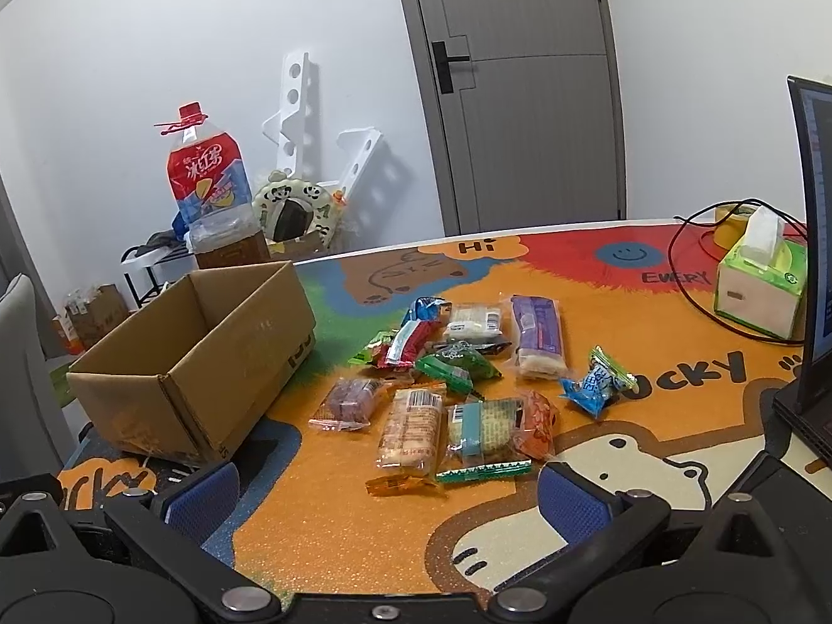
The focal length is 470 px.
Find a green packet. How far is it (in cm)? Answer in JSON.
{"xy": [499, 469], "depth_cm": 30.3}
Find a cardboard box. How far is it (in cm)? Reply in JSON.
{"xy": [181, 381], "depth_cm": 31.5}
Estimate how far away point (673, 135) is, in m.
1.263
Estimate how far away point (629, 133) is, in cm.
166.0
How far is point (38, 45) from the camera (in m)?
1.615
